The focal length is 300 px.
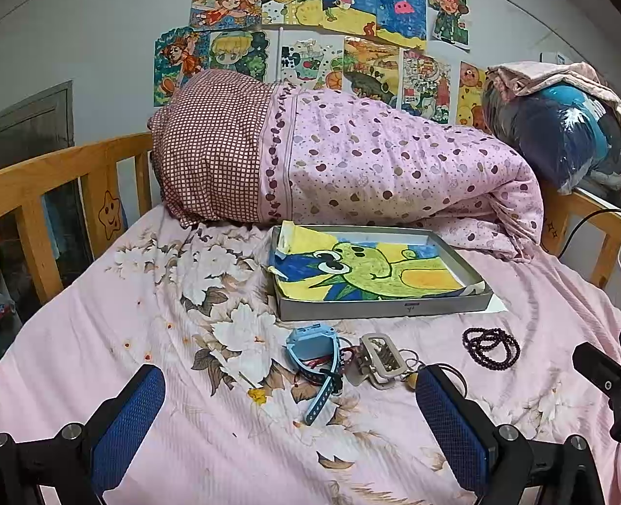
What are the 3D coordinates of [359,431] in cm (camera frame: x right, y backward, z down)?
(4.7, -22.9, 15.7)

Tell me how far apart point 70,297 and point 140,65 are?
3.936 feet

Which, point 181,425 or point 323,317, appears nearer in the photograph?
point 181,425

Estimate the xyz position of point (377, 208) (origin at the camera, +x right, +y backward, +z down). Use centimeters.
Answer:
(13.8, -60.1, -9.2)

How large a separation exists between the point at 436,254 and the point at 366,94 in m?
0.917

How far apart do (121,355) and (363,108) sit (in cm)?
70.4

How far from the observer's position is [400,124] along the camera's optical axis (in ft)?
2.122

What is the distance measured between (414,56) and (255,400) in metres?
1.471

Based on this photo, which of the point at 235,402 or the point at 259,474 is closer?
the point at 259,474

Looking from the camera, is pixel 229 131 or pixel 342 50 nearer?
pixel 229 131

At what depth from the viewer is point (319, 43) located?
1.062 meters

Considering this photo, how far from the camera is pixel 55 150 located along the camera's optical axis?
1.043 metres

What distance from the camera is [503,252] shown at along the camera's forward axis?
607 mm

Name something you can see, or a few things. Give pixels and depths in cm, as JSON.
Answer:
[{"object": "blue watch", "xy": [315, 358], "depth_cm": 31.6}]

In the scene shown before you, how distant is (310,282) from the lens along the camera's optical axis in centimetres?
47.4

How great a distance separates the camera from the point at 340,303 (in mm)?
380

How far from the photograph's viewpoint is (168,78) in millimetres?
1036

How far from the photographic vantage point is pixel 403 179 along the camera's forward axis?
566mm
